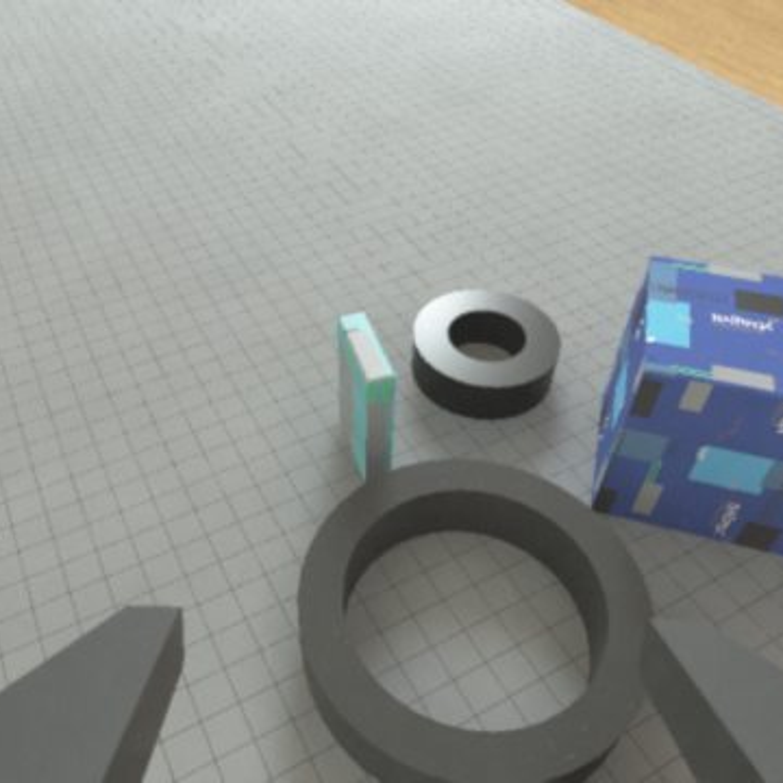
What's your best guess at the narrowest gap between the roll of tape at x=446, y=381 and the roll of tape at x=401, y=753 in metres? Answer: Approximately 0.040 m
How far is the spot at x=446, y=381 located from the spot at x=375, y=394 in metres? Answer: Approximately 0.055 m
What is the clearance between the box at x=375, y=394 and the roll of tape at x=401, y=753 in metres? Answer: Approximately 0.014 m
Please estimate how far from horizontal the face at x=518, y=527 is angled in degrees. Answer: Approximately 90°
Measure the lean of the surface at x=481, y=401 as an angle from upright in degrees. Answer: Approximately 0°
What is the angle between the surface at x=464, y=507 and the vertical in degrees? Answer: Approximately 0°
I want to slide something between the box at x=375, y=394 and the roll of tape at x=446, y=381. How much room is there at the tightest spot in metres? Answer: Approximately 0.027 m
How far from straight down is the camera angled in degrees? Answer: Approximately 44°
